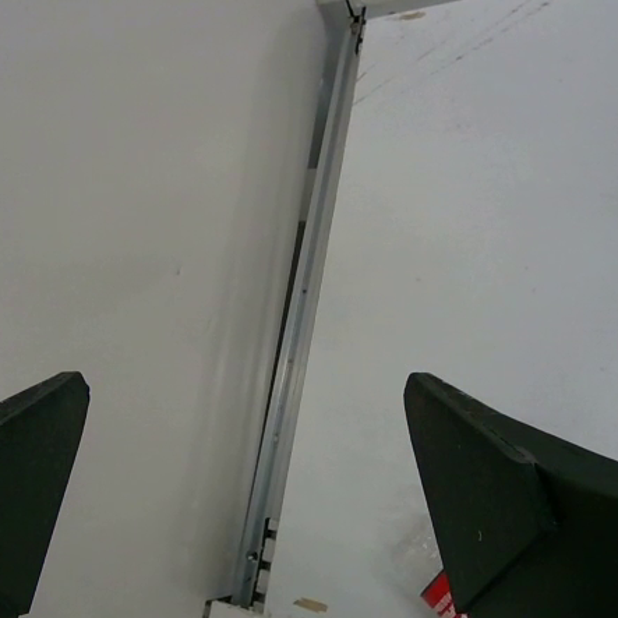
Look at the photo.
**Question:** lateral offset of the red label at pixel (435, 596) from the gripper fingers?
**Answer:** Right: 0.125 m

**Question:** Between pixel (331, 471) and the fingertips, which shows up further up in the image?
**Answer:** The fingertips

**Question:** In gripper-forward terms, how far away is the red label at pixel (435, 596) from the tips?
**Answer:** Approx. 0.014 m

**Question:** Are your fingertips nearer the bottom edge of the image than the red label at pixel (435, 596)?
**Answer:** No

